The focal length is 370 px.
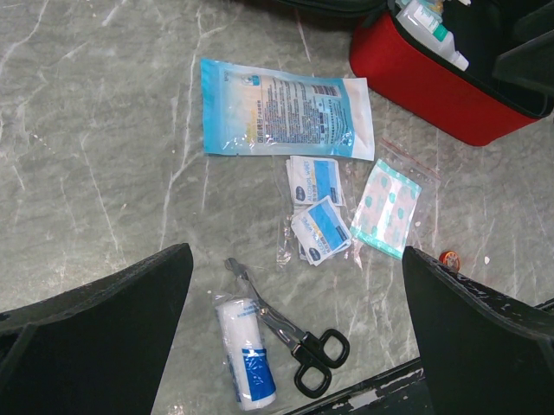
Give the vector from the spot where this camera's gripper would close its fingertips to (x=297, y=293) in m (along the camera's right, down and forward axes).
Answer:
(0.012, 0.061, 0.196)

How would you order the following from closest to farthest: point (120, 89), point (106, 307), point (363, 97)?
1. point (106, 307)
2. point (120, 89)
3. point (363, 97)

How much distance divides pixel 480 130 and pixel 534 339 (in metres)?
0.42

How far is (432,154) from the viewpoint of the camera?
429 millimetres

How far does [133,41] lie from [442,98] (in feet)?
1.02

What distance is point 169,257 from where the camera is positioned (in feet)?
0.43

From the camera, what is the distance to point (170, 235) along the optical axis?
32.2 cm

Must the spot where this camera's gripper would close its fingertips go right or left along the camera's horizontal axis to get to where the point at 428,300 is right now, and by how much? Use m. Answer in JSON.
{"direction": "right", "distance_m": 0.040}

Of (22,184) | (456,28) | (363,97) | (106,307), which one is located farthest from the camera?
(456,28)

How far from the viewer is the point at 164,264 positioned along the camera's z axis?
0.13 m

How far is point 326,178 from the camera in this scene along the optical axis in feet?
1.21

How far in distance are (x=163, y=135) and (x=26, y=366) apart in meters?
0.29

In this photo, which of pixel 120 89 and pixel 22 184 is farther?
pixel 120 89

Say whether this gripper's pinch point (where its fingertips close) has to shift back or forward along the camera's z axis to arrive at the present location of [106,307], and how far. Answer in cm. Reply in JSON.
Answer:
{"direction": "back", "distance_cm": 5.7}

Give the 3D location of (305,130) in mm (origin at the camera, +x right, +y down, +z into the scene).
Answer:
(28, -76, 365)

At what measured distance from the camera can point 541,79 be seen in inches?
7.82

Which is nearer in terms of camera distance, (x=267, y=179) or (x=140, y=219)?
(x=140, y=219)

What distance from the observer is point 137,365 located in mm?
108

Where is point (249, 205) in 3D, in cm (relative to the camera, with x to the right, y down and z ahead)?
(-2.4, -0.2, 34.8)

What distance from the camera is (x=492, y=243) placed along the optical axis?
0.43 meters

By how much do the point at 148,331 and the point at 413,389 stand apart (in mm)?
334

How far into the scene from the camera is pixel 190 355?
307 mm

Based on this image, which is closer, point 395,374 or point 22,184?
point 22,184

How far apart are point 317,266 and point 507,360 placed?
292 millimetres

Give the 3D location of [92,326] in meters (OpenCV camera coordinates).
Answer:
(-0.041, 0.027, 0.087)

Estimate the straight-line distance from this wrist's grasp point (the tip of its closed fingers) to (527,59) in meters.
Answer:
0.18

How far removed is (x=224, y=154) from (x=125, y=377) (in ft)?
0.86
